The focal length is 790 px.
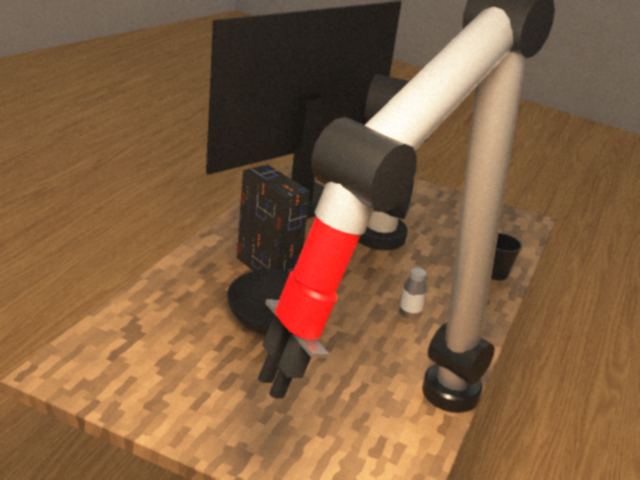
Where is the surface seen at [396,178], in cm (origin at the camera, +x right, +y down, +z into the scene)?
(8.0, -6.4, 82.4)

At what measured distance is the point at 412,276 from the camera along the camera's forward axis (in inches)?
60.48

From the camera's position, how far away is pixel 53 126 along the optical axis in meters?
3.86

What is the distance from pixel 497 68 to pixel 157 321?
0.80 m

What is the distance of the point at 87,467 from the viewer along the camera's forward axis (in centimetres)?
202.8

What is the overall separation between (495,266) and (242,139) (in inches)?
24.48

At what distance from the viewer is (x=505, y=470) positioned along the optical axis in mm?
2189

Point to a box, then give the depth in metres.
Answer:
(271, 219), 1.556 metres

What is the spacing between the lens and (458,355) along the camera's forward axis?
1296mm

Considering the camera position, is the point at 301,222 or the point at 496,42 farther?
the point at 301,222

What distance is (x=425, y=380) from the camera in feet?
4.46

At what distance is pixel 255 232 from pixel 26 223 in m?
1.75

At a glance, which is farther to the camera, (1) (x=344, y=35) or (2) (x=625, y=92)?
(2) (x=625, y=92)

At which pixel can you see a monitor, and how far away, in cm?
(293, 82), 176.5 cm

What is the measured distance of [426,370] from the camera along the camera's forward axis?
1383 millimetres

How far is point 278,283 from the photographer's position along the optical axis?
5.148 ft

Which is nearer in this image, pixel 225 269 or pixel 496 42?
pixel 496 42

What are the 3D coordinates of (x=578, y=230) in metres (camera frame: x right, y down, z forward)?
(1.161, -0.043, 3.529)

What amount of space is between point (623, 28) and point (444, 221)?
3.23 m
